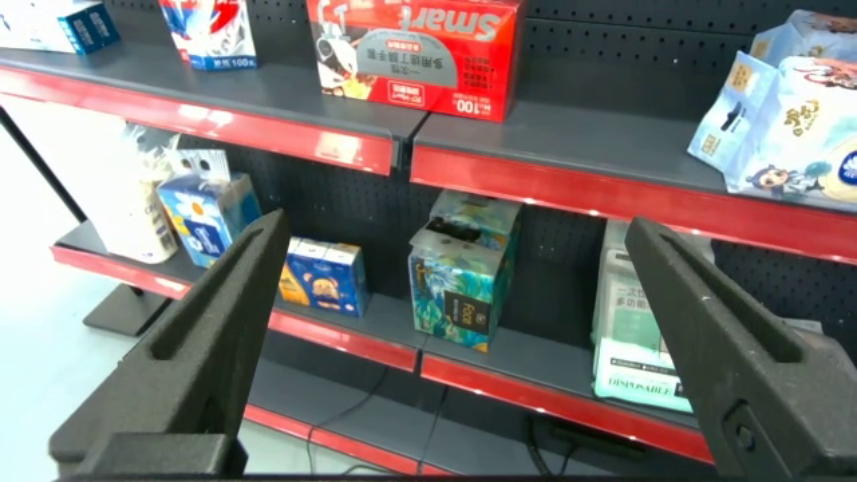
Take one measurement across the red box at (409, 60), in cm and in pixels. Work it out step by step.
Actual size ≈ 23.1 cm
Edges: (318, 60), (516, 60)
Size in pixels = 516 − 318 = 198 px
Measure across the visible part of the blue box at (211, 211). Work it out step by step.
Actual size ≈ 14.8 cm
Edges: (176, 229), (252, 191)
Size in pixels = √((252 − 176)² + (229 − 191)²) = 85 px
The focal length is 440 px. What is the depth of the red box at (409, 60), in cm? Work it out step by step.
Depth = focal length × actual size ÷ size in pixels = 440 × 23.1 ÷ 198 = 51.3 cm
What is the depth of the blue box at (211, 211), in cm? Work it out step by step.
Depth = focal length × actual size ÷ size in pixels = 440 × 14.8 ÷ 85 = 76.6 cm
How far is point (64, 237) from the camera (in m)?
0.897
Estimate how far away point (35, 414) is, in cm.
107.4
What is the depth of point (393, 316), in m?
0.769
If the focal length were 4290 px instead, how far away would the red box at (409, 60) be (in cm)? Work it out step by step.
Depth = focal length × actual size ÷ size in pixels = 4290 × 23.1 ÷ 198 = 500.5 cm
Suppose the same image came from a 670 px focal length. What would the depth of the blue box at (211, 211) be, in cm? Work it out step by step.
Depth = focal length × actual size ÷ size in pixels = 670 × 14.8 ÷ 85 = 116.7 cm
